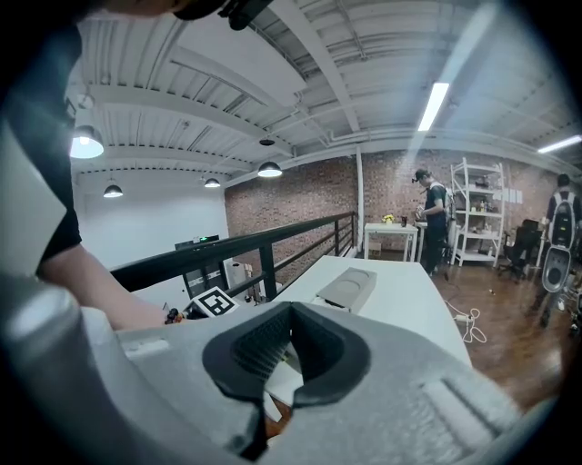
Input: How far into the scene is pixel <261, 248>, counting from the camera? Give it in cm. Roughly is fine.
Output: 70
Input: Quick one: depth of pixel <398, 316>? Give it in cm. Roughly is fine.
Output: 31
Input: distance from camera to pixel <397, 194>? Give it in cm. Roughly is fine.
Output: 254
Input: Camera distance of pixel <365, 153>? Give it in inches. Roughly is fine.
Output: 108
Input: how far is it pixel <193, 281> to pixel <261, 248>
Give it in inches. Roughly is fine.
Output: 221
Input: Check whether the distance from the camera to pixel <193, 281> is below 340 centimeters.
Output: No.
